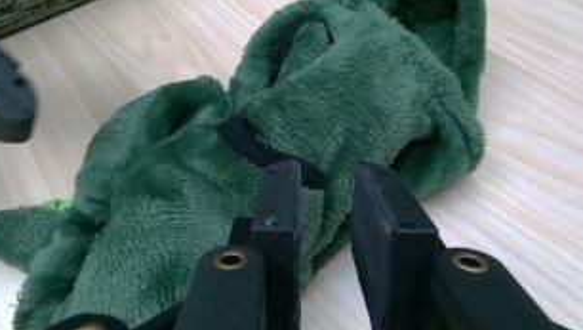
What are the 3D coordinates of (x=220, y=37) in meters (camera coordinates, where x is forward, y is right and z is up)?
(0.283, -0.049, 0.088)

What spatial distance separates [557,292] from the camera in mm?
175

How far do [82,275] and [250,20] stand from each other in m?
0.211

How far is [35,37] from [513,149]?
1.062 feet

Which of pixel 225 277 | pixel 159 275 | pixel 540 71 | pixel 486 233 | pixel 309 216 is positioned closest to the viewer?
pixel 225 277

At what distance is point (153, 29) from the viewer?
292 mm

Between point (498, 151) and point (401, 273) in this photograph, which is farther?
point (498, 151)

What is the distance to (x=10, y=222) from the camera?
18.7 centimetres

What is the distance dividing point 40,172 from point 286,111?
15.1 centimetres

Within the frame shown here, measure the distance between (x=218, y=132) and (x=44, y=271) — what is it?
0.266 ft

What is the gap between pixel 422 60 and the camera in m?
0.183

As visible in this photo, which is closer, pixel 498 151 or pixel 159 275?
pixel 159 275

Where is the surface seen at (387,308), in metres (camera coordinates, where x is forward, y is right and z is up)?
(0.077, 0.018, -0.027)

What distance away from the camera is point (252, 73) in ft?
0.662

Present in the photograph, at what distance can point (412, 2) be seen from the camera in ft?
0.796

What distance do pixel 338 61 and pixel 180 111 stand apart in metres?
0.069

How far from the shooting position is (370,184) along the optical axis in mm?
92

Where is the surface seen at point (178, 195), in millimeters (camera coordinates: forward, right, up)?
(146, -40, -11)

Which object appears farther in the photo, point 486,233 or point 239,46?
point 239,46

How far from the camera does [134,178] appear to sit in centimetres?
14.9

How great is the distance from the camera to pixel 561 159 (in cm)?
21.2

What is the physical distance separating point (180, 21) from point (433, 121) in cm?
19.9

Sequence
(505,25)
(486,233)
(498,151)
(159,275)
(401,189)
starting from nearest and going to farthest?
(401,189), (159,275), (486,233), (498,151), (505,25)
